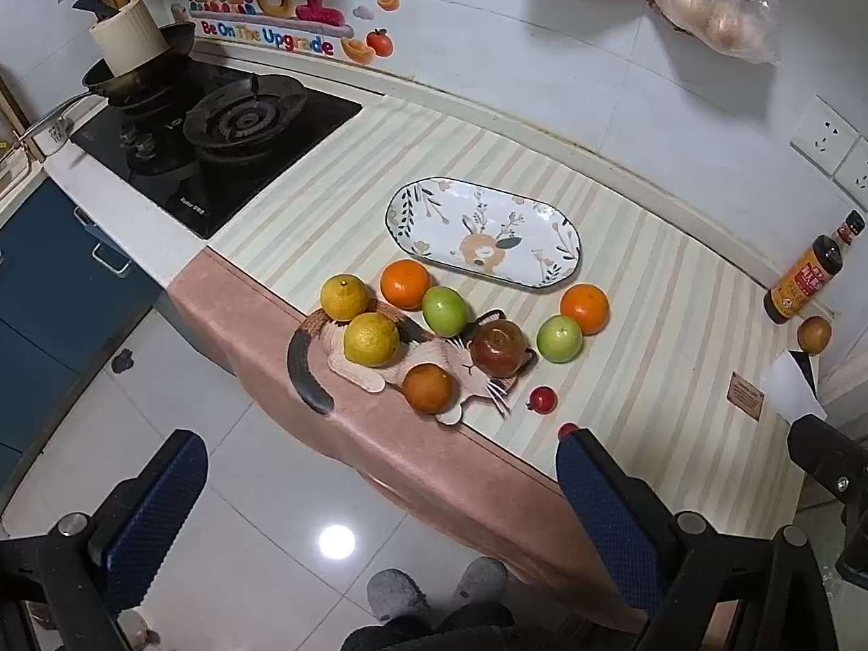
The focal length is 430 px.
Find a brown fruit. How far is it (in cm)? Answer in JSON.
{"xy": [427, 387], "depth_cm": 44.7}
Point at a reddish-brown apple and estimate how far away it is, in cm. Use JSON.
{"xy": [499, 346], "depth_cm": 46.3}
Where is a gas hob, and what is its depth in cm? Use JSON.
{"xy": [216, 140], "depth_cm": 72.8}
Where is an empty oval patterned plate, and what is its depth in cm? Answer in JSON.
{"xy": [483, 234], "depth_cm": 59.7}
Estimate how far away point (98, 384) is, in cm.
136.6
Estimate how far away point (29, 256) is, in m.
0.92
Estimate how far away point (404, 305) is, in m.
0.53
